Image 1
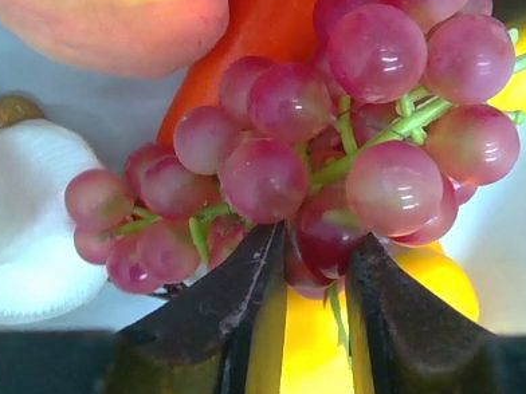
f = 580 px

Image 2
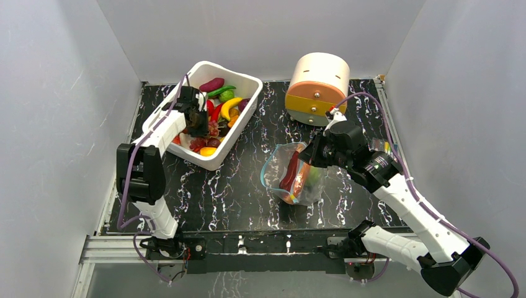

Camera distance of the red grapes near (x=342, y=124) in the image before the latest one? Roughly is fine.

It's 13 centimeters away.

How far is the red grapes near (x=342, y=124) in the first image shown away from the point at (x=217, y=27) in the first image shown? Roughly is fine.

I'd say 4 centimeters.

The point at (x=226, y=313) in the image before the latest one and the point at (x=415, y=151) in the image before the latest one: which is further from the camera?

Looks like the point at (x=415, y=151) in the image before the latest one.

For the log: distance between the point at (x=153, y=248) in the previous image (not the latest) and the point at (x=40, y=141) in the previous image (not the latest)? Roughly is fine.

Approximately 6 centimeters.

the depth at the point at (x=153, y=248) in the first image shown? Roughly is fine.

That's 15 centimeters.

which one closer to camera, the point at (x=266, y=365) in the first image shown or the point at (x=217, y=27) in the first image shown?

It looks like the point at (x=266, y=365) in the first image shown is nearer.

